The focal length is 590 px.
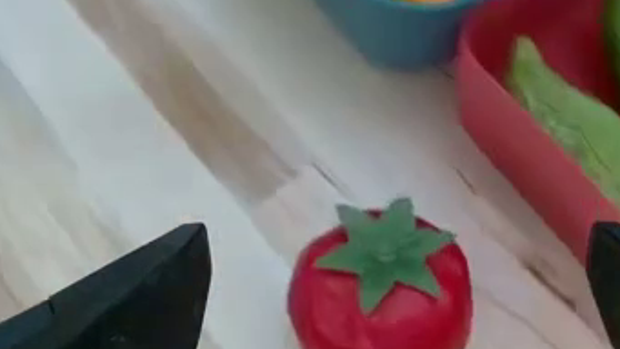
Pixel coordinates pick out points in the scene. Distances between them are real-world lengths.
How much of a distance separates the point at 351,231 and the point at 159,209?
0.345ft

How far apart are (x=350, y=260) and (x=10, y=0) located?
23.6cm

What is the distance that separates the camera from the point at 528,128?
0.697 ft

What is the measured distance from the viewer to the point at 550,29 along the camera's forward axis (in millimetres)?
274

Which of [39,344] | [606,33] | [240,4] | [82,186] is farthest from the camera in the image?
[240,4]

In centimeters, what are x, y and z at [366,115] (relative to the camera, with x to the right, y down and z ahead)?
(2.7, -2.8, 28.2)

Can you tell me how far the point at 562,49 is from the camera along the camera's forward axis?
10.98 inches

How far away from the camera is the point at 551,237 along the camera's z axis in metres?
0.259

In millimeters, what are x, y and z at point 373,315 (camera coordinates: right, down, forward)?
(21, 45, 191)

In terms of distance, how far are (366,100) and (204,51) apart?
0.085m

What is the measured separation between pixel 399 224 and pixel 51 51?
0.202 meters

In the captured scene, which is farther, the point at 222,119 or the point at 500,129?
the point at 222,119

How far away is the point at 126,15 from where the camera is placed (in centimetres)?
30.6

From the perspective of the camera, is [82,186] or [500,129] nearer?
[500,129]

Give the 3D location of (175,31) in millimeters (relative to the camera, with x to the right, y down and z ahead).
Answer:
(-68, -72, 302)

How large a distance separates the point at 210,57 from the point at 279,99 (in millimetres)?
42

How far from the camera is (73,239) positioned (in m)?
0.270

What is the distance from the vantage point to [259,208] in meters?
0.270

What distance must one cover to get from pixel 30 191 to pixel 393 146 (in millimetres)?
168

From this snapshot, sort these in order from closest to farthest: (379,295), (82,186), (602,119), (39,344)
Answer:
(39,344)
(379,295)
(602,119)
(82,186)

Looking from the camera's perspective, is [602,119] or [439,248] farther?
[602,119]

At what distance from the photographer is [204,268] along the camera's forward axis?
10.6 cm

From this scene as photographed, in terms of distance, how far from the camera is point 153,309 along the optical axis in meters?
0.084
